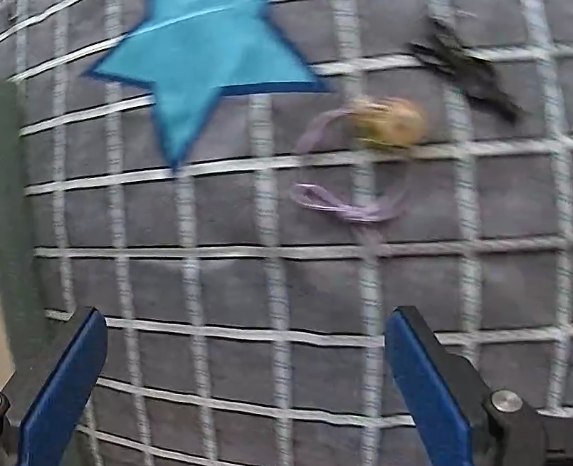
Can you tell how far the charm @ (356, 162) is from the camera? Give it in centimetres. Just the number.
Answer: 18.2
Can you tell how far the black bow clip @ (467, 66) is from the camera? Give it in centimetres. Just the number.
Answer: 16.2
Can you tell how far the surface at (269, 287) is from the camera? Give it in centimetres. Just the number.
Answer: 19.8
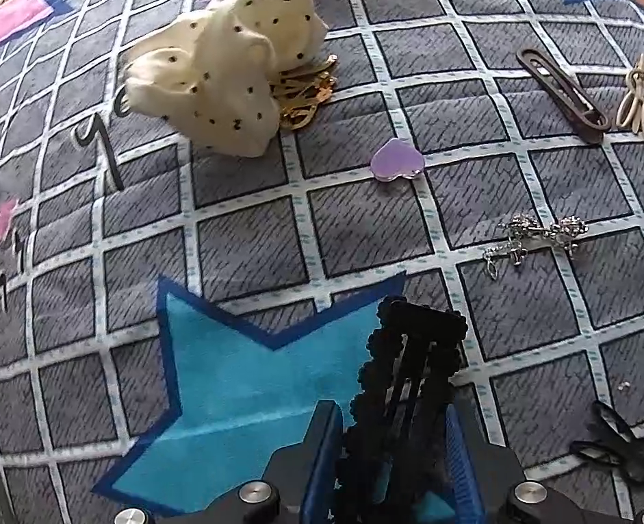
Can you tell how far the grey checked cloth @ (253, 220) is from the camera? Give it in centimetres. Just the number.
Answer: 16.9
Can you tell how far the purple heart @ (397, 161) is from the camera? Give it in centimetres. Just the number.
Answer: 16.9
Can you tell how far the surface at (431, 42) is from the camera? Give it in centimetres. Just the number.
Answer: 18.7
